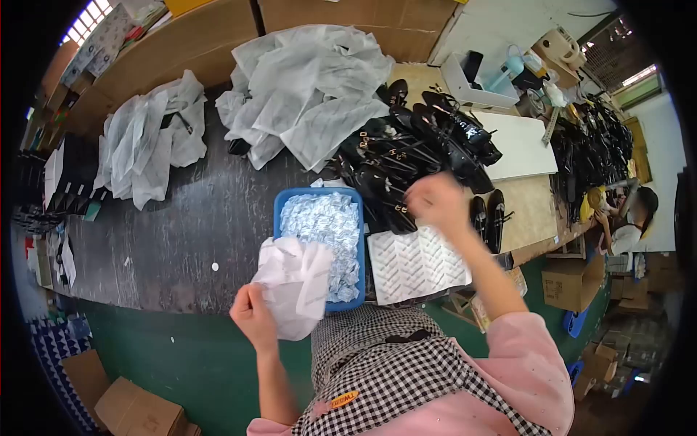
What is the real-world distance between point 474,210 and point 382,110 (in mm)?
444

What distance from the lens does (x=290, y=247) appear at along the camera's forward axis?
374 millimetres

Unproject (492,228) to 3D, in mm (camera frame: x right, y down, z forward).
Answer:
(483, 15, 661)

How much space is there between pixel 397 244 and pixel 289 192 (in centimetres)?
34.9

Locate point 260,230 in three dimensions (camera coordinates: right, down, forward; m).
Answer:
(-0.284, 0.020, 0.649)

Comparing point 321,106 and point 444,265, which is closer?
point 321,106

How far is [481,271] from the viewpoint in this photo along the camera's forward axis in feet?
1.089

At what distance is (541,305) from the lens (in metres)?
1.548

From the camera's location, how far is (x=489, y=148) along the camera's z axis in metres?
0.528

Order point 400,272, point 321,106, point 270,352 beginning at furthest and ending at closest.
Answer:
point 400,272
point 321,106
point 270,352

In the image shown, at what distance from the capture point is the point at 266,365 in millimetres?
296

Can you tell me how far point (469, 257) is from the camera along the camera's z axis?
0.347m

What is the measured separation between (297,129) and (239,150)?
23.5 cm

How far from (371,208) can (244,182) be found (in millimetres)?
415

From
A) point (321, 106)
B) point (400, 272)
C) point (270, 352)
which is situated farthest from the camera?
point (400, 272)

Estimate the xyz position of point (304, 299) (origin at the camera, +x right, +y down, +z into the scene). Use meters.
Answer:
(-0.073, 0.115, 0.319)

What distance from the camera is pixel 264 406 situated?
0.279 metres

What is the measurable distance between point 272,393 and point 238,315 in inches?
6.28

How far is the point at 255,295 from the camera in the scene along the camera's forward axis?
11.89 inches

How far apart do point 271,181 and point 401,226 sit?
42.1cm

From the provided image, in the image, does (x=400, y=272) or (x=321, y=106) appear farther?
(x=400, y=272)

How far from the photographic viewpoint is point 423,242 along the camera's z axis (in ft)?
2.131
